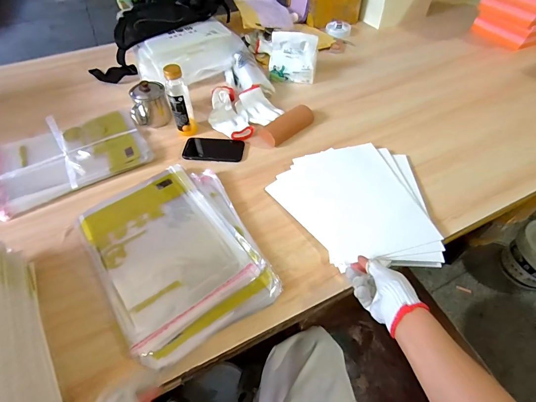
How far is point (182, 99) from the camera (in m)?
0.719
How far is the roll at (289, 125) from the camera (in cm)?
78.3
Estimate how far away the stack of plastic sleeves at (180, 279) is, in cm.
58.2
